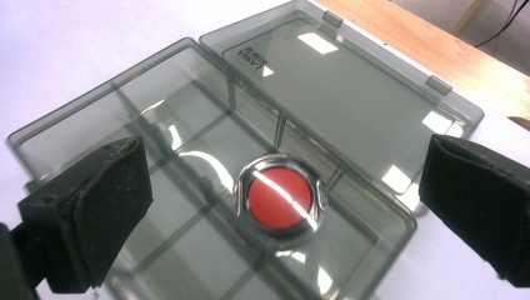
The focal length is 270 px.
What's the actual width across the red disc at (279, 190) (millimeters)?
41 millimeters
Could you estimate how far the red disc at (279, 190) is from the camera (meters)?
0.178 meters
